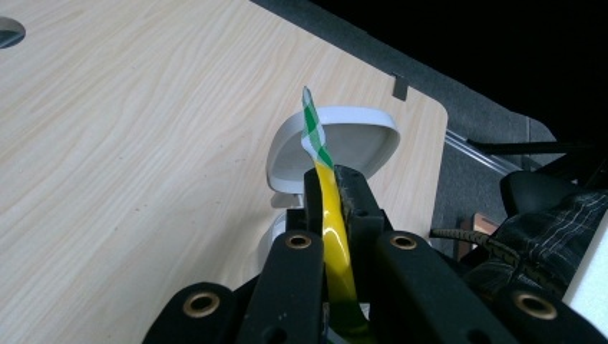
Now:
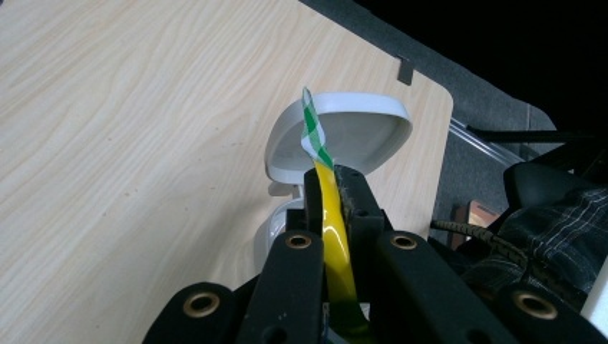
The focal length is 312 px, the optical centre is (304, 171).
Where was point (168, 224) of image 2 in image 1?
[176, 237]
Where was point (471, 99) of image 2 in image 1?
[469, 113]
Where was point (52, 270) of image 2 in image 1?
[66, 282]
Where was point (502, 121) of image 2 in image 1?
[502, 133]
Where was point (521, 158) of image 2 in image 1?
[522, 169]
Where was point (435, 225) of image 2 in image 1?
[434, 234]
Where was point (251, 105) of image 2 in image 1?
[253, 123]
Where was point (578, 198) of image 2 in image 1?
[571, 202]
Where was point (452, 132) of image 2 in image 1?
[451, 145]
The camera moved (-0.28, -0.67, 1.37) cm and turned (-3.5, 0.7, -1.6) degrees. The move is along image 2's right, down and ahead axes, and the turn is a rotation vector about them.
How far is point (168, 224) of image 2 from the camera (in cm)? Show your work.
Match in image 1: (176, 237)
Lens distortion: small
Without the rotation = (176, 237) rotated by (3.5, -0.7, 1.6) degrees = (171, 214)
Disparity in y = 214 - 224 = -10 px
Pixels from centre = 214 - 171 = 43 px
Depth = (focal length × move down - pixels from centre × move ahead) / disparity = (312 × (-0.67) - 43 × 1.37) / (-10) = (-209.04 - 58.91) / (-10) = -267.95 / (-10) = 26.8 cm
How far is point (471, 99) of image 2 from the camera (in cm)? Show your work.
Match in image 1: (469, 113)
Lens distortion: small
Without the rotation = (469, 113) rotated by (3.5, -0.7, 1.6) degrees = (468, 98)
Disparity in x = 468 - 471 = -3 px, too small to triangulate
Estimated depth ≈ 150.3 cm
